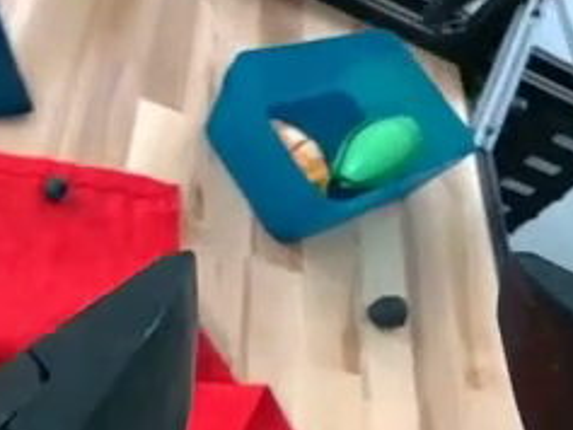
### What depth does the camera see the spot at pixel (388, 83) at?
0.642 meters

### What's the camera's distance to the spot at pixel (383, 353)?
0.541 meters

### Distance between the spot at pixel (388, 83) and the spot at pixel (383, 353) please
0.227 meters

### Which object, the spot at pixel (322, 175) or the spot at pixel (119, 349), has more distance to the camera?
the spot at pixel (322, 175)

